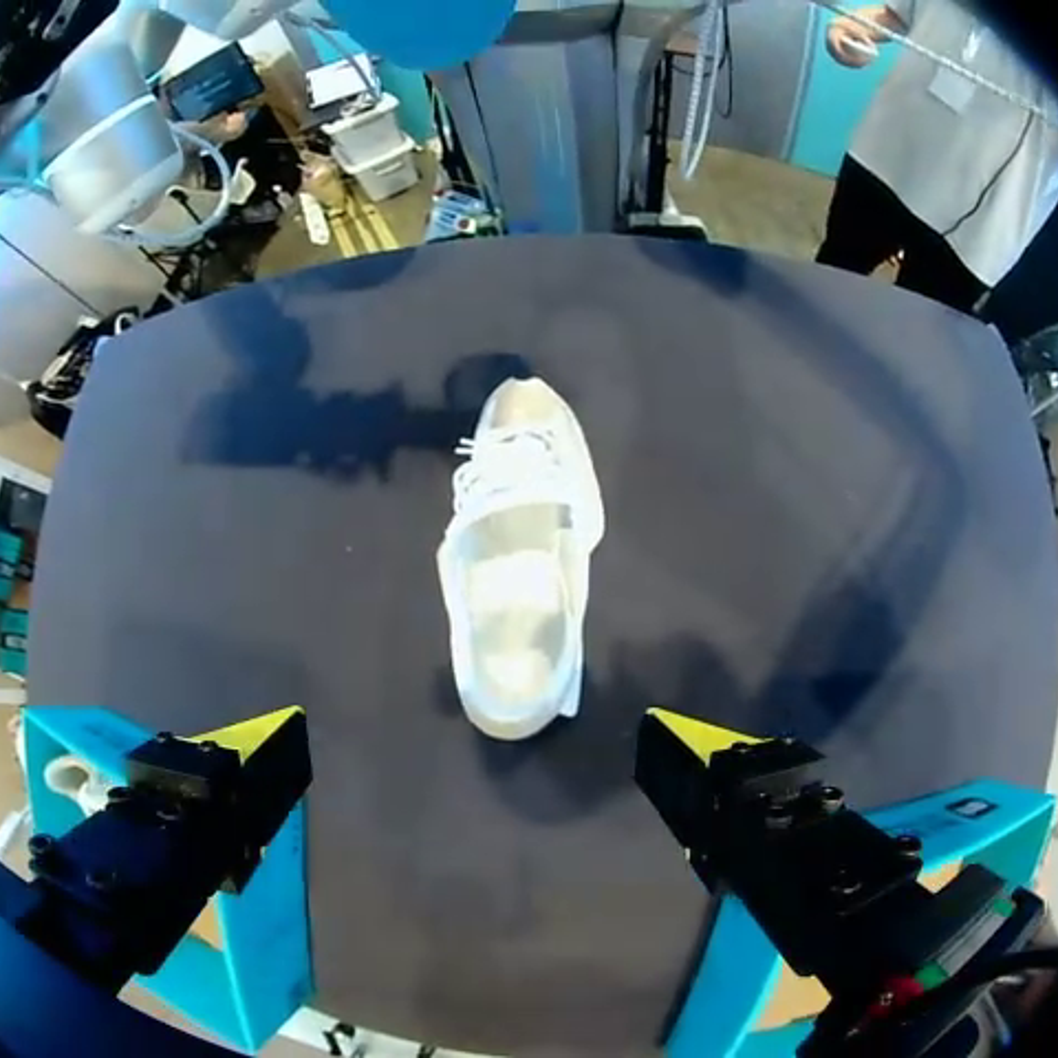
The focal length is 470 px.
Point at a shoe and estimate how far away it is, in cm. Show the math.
Location: (514, 571)
Opposite edges: (440, 547), (590, 569)
Apparent size = √((590 − 440)² + (569 − 547)²) = 152 px
True size ≈ 10.1 cm
Distance from the camera = focal length × true size / apparent size = 470 × 10.1 / 152 = 31.2 cm
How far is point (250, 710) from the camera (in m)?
0.415
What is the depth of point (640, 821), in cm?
32.6
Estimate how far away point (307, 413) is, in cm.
47.9
